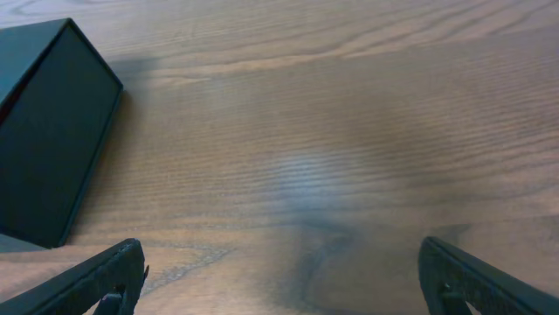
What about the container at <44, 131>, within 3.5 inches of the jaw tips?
no
